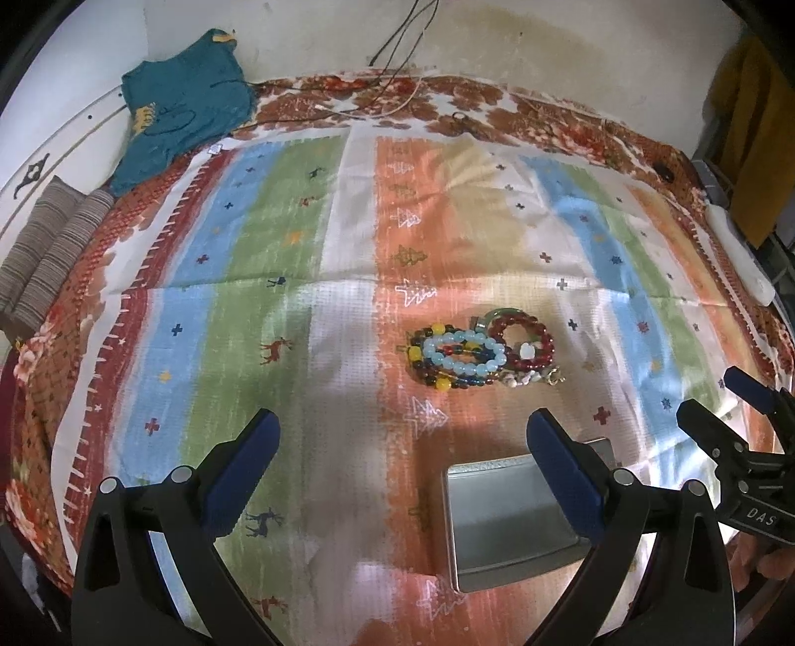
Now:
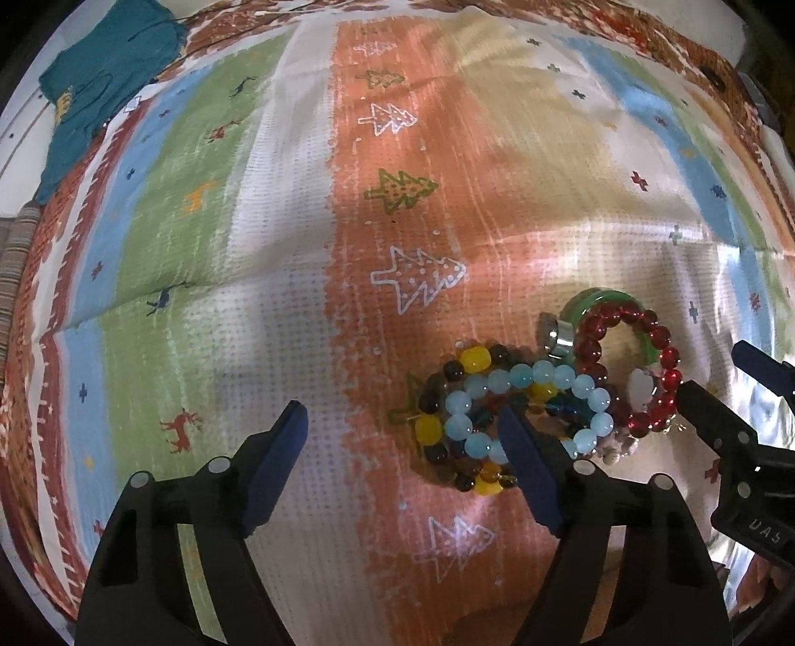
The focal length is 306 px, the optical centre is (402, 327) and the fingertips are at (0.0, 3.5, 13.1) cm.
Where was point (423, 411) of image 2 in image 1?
[412, 345]
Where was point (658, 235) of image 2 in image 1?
[548, 284]
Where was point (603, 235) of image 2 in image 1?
[509, 282]
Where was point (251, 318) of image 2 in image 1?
[335, 297]
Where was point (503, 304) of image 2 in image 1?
[453, 309]
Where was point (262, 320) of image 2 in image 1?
[340, 299]
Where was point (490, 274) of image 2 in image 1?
[447, 294]
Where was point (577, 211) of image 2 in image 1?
[495, 270]
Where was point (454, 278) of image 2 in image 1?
[431, 293]
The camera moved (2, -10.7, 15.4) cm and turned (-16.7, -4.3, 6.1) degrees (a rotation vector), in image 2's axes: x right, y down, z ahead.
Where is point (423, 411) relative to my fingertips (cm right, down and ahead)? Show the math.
Same point in image 1: (412, 345)
Lens distortion: small
Corrected for the turn = (412, 345) rotated by (16.7, 4.3, -6.1) degrees = (433, 252)
Shift in y = 252 - 411 = -159 px
Pixels from centre = 252 - 327 = -75 px
Depth = (focal length · move down - pixels from centre · move ahead) / shift = (306 · (-10.7) - (-75) · 15.4) / (-159) = (-3274.2 - (-1155)) / (-159) = -2119.2 / (-159) = 13.3 cm
Right of the camera = (x - centre x) · depth / focal length = (423 - 402) · 13.3 / 306 = 0.9 cm
Down from the camera = (y - centre y) · depth / focal length = (411 - 327) · 13.3 / 306 = 3.7 cm
Offset = (right, down, depth) - fingertips = (0.9, 3.7, 13.3) - (0.0, 3.5, 13.1) = (0.9, 0.2, 0.2) cm
Would the fingertips close on that exact spot? yes
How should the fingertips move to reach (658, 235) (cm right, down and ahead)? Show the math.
Same point in image 1: (548, 284)
Lens distortion: too large to triangulate
Estimated depth ≈ 14.6 cm
Right of the camera ≈ 17.3 cm
Down from the camera ≈ -6.2 cm
Offset = (right, down, depth) - fingertips = (17.3, -6.2, 14.6) - (0.0, 3.5, 13.1) = (17.3, -9.7, 1.5) cm
Would the fingertips close on that exact spot? no
